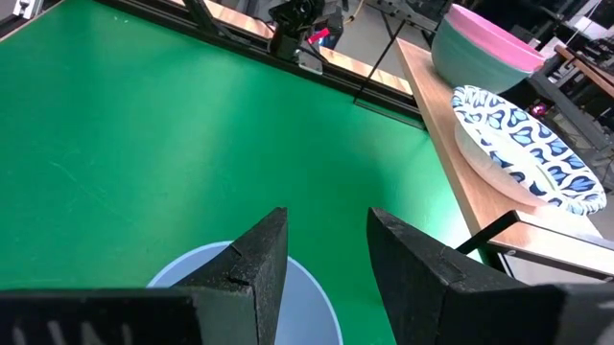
Prompt: Say the depth of the grey-blue bowl seen at (x=467, y=66). No need to be exact. Spell it out.
Response: Forty-two centimetres.

Prompt: Compute the up-down displacement of the grey-blue bowl seen at (x=467, y=66) from the gripper's pointing axis in the gripper frame. No need to be exact. Spell it out.
Response: Up: four centimetres.

Prompt: I'm trying to aim at the pink bowl seen at (x=484, y=34) — tell me the sideways and up/down shift. No need to be exact. Spell it out.
Response: Right: twenty-one centimetres; up: eight centimetres.

Prompt: Please say if the patterned bowl seen at (x=531, y=162) is on the left or right of the tool.
Response: Right.

Prompt: what depth is the pink bowl seen at (x=484, y=34) at
No need to be exact. Spell it out.
Response: Thirty-eight centimetres.

Prompt: Can you see if the grey-blue bowl seen at (x=467, y=66) is left of the fingertips?
Response: No.

